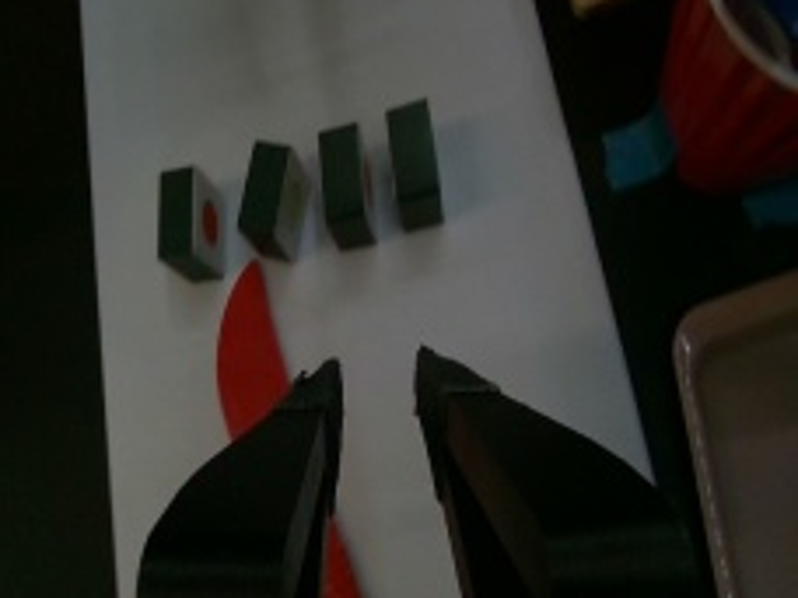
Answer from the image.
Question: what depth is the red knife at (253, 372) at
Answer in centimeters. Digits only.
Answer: 29.4

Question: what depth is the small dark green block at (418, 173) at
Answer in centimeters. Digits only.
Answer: 26.2

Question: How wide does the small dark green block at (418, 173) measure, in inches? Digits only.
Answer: 0.8

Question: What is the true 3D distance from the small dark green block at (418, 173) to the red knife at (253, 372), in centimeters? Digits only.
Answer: 11.7

